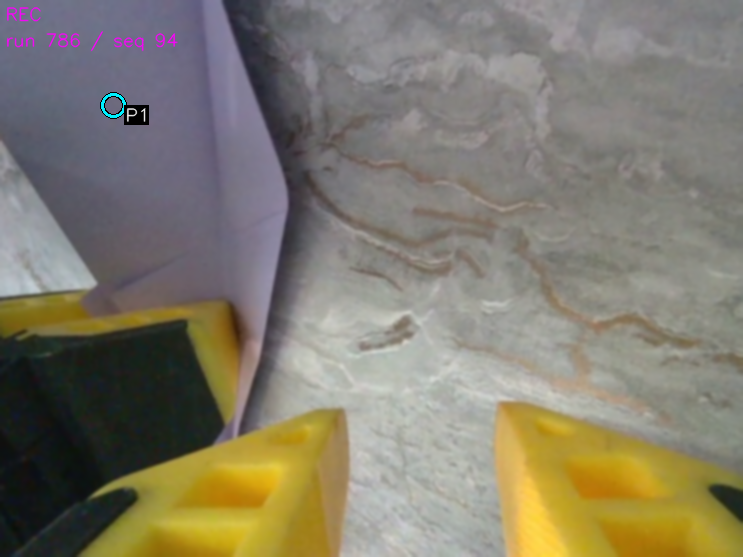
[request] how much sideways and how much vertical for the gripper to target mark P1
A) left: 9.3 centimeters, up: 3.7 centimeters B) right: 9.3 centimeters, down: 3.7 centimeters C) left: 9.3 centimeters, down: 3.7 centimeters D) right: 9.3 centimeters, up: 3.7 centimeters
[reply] A
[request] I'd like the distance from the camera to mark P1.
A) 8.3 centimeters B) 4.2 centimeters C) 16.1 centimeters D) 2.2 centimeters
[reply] C
